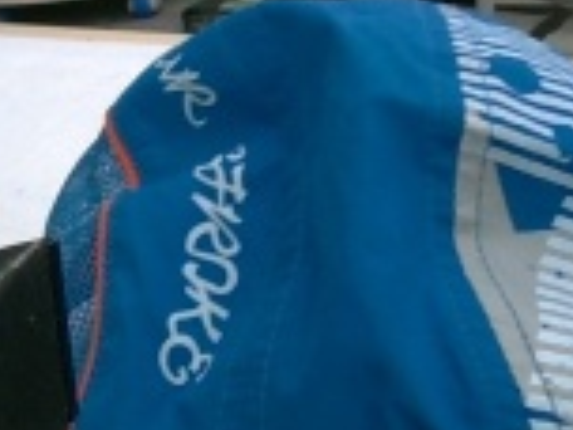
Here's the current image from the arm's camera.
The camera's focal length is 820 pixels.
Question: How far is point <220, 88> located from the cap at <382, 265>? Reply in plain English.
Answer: 7.1 centimeters or so.

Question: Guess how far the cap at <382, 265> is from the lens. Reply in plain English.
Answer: I'd estimate 14.3 centimeters.

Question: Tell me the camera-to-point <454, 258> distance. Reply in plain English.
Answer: Point <454, 258> sits about 14.7 centimeters away.

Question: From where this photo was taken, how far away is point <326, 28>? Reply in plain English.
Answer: Its depth is about 17.0 centimeters.

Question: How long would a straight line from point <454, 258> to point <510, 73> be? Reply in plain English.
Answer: Around 4.0 centimeters, point to point.

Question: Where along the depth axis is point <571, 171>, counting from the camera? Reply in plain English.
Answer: Point <571, 171> sits about 15.3 centimeters away.

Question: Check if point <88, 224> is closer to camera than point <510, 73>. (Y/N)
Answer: N

